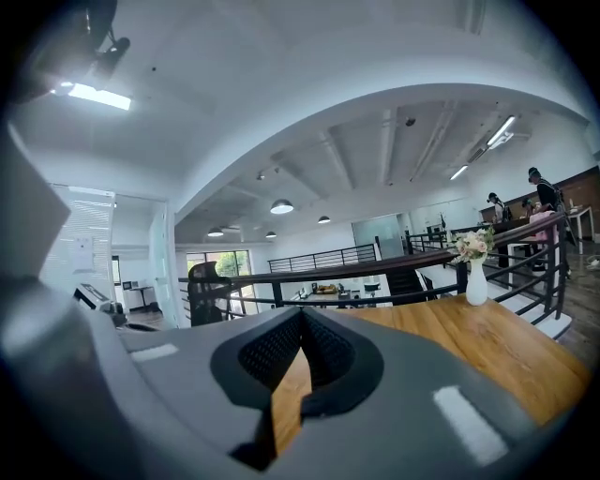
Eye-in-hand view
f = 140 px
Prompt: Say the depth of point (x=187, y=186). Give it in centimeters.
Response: 195.8 centimeters

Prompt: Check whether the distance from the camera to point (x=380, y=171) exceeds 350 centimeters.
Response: yes

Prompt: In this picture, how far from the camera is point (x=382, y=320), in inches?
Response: 20.6 inches

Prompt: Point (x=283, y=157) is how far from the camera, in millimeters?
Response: 3318 millimeters

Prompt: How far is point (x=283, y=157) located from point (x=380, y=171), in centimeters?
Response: 350.0 centimeters

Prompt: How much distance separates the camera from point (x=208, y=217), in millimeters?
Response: 5038 millimeters

